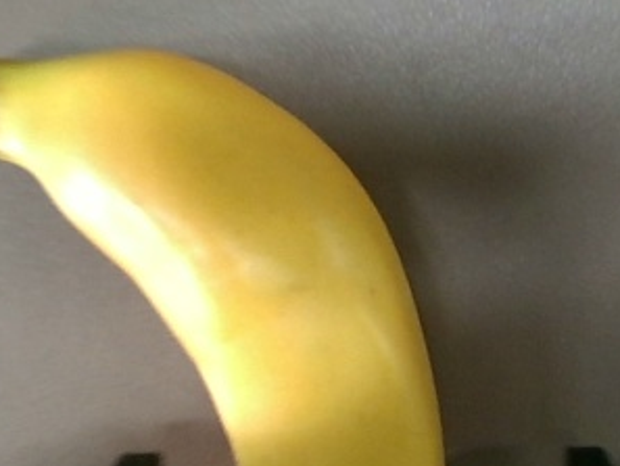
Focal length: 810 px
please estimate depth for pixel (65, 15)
15.4 cm
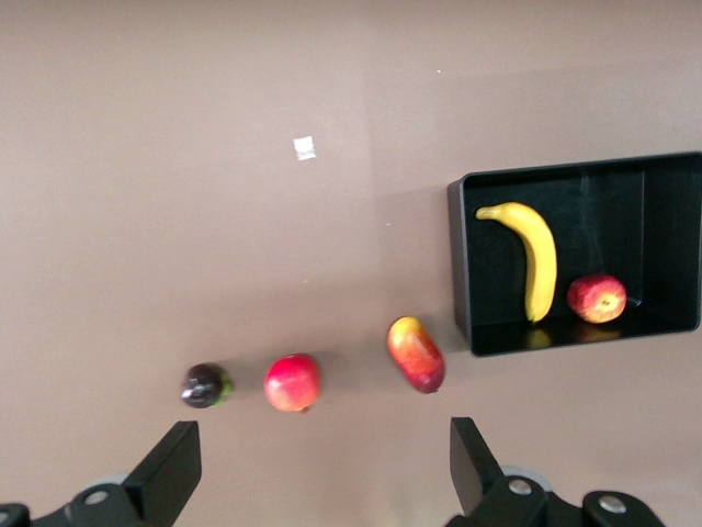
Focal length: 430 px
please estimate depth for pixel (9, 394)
64.4 cm
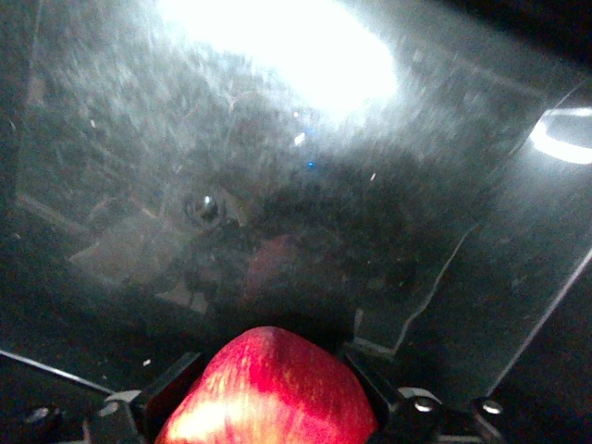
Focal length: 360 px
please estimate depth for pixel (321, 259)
15.0 cm
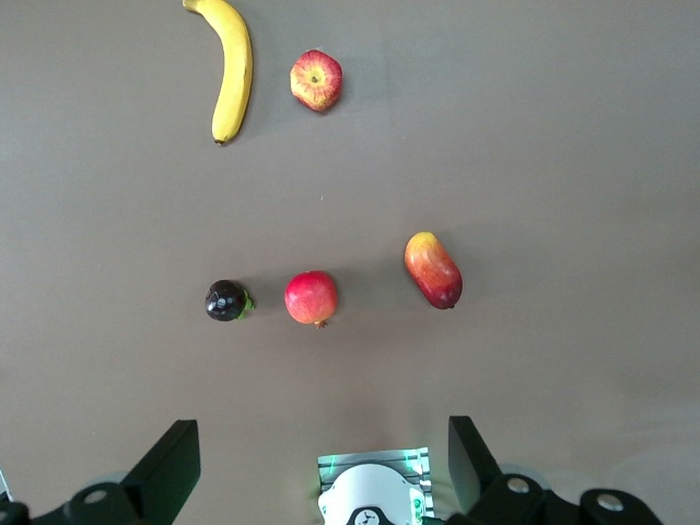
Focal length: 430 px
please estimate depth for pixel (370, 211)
63.7 cm
